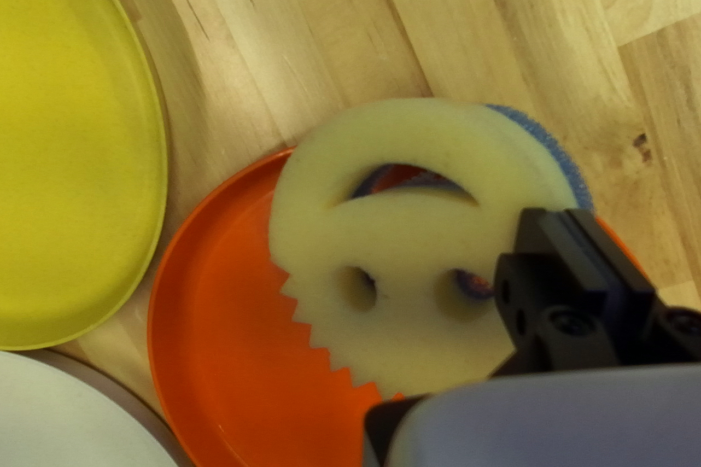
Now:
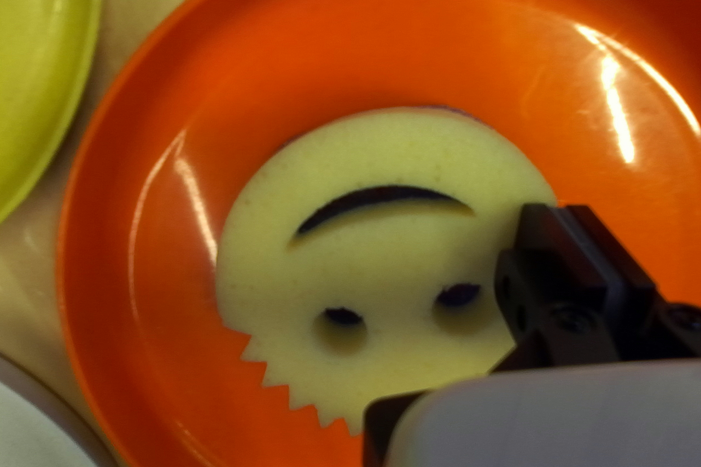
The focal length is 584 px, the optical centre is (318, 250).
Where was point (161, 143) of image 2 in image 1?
[211, 260]
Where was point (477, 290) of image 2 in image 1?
moved
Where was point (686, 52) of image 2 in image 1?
hidden
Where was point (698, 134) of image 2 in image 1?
hidden
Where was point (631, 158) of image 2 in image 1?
hidden
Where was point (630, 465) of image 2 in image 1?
on the gripper
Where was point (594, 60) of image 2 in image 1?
hidden
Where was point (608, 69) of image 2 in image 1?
hidden
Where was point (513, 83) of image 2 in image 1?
hidden
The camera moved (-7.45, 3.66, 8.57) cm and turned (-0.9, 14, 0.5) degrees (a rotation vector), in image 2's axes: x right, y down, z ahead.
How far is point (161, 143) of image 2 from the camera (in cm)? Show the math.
In image 1: (211, 260)
Lens distortion: small
With the camera's turn undone = (211, 260) rotated by (0.9, -14, -0.5) degrees = (53, 253)
Shift in y = 253 - 143 = 110 px
Pixels from centre = 253 - 250 = 3 px
Depth = (focal length × move down - pixels from centre × move ahead) / shift = (584 × 3.66 - 3 × 8.57) / 110 = (2137.44 - 25.71) / 110 = 2111.73 / 110 = 19.2 cm
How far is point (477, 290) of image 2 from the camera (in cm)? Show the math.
In image 1: it moved, so can't triangulate
Depth ≈ 17.5 cm
